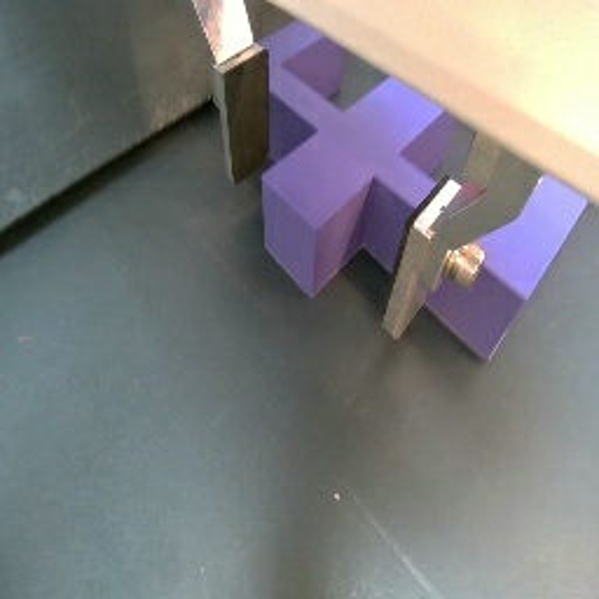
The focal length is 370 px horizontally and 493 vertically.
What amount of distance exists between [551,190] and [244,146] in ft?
0.421

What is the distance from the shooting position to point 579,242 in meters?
0.170

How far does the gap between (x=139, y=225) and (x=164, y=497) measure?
3.82 inches

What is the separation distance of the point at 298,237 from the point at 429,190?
52mm

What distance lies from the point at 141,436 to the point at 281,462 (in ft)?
0.161

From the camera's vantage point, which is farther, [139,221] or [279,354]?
[139,221]

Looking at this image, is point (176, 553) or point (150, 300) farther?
point (150, 300)

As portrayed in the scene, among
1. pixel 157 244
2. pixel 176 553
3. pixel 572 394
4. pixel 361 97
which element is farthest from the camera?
pixel 361 97

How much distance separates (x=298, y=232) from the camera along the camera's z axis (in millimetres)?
139

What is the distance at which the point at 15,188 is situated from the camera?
158 millimetres

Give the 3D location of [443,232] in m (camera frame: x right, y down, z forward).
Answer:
(0.044, -0.015, 0.107)

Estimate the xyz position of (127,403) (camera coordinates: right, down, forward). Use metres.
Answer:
(-0.060, 0.028, 0.132)

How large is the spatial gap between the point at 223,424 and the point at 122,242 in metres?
0.084

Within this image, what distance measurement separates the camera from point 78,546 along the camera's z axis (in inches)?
4.35

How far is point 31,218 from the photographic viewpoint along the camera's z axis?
0.173m

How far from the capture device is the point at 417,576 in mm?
108

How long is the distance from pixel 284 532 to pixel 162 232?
11.2 centimetres

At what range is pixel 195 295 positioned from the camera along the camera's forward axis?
0.504ft

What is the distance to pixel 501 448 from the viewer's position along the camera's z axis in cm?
12.6

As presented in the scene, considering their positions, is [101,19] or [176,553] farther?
[101,19]

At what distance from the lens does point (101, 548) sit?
0.110 metres

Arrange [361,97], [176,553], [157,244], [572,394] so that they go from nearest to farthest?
1. [176,553]
2. [572,394]
3. [157,244]
4. [361,97]

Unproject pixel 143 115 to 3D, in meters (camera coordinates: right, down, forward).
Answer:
(-0.076, -0.071, 0.185)
